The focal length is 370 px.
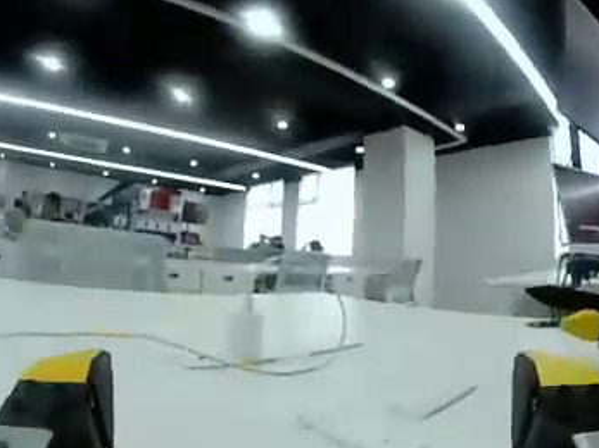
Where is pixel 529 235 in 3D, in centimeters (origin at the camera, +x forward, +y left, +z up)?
(360.2, -261.8, -15.1)

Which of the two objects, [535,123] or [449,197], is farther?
[449,197]

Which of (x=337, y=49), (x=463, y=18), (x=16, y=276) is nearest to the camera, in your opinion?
(x=16, y=276)

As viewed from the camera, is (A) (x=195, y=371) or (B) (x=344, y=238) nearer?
(A) (x=195, y=371)

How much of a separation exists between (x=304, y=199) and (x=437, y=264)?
83.49 inches

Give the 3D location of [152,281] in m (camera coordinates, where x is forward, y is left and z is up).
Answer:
(1.027, 0.439, -0.175)

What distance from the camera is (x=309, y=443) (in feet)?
0.800

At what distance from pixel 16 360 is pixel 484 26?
322.1 cm

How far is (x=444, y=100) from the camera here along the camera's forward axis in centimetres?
351.8

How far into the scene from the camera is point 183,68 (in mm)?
3300

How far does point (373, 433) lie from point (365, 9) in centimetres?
279.4

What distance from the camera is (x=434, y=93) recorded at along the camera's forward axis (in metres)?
3.408

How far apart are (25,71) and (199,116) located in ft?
7.539

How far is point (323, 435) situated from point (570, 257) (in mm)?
764

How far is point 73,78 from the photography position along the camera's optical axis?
3.290m

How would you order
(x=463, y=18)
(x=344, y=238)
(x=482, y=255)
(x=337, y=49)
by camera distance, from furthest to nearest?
(x=344, y=238) → (x=482, y=255) → (x=337, y=49) → (x=463, y=18)

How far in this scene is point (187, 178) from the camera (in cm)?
523.4

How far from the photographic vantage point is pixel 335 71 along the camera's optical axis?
3315 millimetres

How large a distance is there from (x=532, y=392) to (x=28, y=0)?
11.881ft

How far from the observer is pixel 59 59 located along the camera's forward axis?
9.577 ft

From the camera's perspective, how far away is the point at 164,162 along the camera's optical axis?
548.2 centimetres

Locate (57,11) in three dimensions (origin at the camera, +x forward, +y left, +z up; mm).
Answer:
(2251, 2119, 1808)

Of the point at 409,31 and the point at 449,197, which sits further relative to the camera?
the point at 449,197
